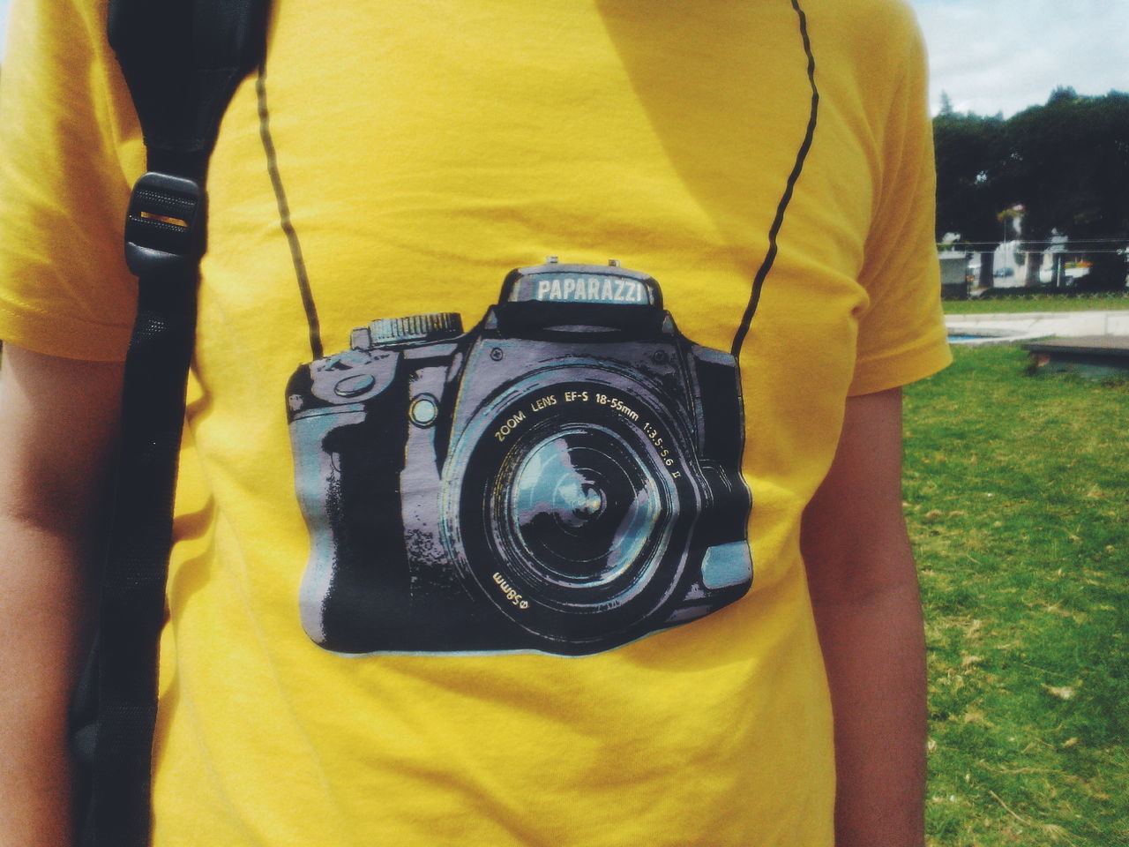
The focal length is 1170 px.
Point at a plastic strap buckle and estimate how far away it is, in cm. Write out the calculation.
Position in the image: (164, 224)
Opposite edges: (153, 273), (173, 176)
Size in the image = √((173 − 153)² + (273 − 176)²) = 99 px
Real size ≈ 5.1 cm
Distance from the camera = focal length × real size ÷ size in the image = 1170 × 5.1 ÷ 99 = 60.3 cm
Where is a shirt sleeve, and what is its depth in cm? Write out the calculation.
Position in the image: (902, 246)
Opposite edges: (895, 386), (912, 19)
Size in the image = √((912 − 895)² + (386 − 19)²) = 367 px
Real size ≈ 24.5 cm
Distance from the camera = focal length × real size ÷ size in the image = 1170 × 24.5 ÷ 367 = 78.1 cm
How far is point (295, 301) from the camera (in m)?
0.604
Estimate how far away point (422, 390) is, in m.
0.619
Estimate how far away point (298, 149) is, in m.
0.613
